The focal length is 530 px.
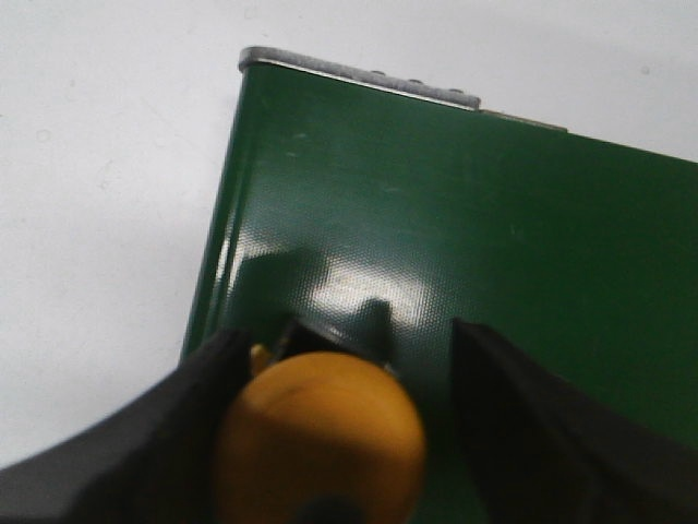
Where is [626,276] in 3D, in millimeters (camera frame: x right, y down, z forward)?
(94, 13, 183)

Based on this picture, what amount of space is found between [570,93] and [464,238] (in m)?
0.128

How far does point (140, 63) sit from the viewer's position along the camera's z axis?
0.774ft

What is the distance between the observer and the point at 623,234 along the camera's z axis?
0.184 m

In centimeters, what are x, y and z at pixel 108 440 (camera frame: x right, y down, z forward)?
(-3.3, 2.8, 7.3)

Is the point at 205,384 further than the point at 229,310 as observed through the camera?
No

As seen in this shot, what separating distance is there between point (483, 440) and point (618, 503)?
0.043 m

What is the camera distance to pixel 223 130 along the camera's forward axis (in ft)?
0.785

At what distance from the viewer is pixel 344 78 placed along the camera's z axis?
0.577ft

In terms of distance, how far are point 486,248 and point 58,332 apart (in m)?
0.178

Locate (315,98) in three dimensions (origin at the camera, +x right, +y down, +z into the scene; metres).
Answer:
(-0.011, -0.045, 0.175)

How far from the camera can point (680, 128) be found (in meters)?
0.265

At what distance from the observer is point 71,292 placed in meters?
0.228

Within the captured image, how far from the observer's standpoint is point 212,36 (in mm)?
241

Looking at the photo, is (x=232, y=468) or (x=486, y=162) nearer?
(x=232, y=468)

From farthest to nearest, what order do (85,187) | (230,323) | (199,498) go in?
(85,187) > (230,323) > (199,498)

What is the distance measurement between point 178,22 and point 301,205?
0.123m

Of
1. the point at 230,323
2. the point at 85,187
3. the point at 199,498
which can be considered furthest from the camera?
the point at 85,187

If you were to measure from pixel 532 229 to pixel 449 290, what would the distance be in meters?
0.035

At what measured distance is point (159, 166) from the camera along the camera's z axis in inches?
9.26

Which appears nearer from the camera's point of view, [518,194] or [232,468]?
[232,468]

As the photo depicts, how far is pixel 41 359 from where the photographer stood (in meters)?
0.225

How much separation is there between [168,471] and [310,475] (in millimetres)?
25
